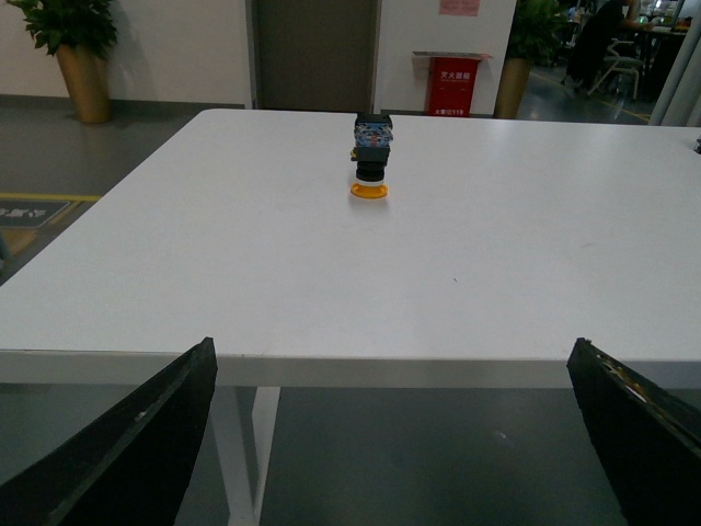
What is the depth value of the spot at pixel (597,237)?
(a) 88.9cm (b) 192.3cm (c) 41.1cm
(c) 41.1cm
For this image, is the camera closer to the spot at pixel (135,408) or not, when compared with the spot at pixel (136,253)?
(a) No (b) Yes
(b) Yes
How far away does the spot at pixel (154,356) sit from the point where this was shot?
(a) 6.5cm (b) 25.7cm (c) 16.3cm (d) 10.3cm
(b) 25.7cm
